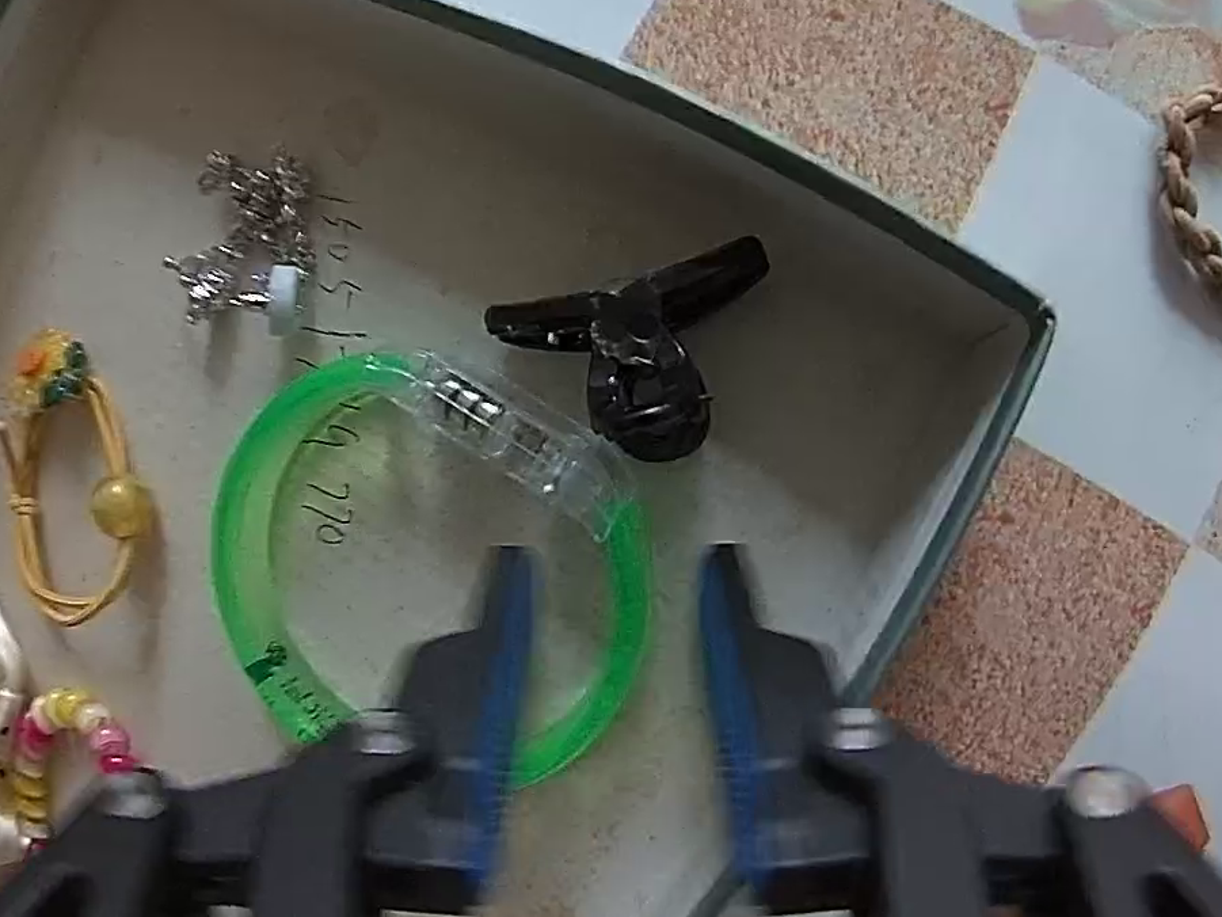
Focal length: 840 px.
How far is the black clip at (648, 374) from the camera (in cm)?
12.9
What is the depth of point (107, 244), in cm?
15.9
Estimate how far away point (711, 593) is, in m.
0.11
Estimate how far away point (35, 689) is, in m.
0.16
